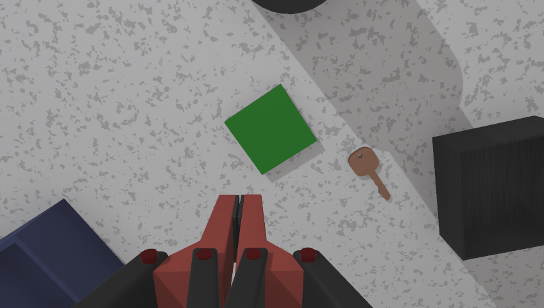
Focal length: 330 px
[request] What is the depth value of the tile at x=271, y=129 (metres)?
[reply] I'd say 0.260 metres.
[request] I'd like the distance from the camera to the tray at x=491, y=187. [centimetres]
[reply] It's about 28.2 centimetres away.
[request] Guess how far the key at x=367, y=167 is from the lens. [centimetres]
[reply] Somewhere near 27.5 centimetres.
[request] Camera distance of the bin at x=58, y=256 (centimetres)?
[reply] It's 25.2 centimetres away.
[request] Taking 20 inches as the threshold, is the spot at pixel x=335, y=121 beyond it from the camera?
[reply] No.
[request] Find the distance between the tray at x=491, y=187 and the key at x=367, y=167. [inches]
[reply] It comes to 4.3 inches.
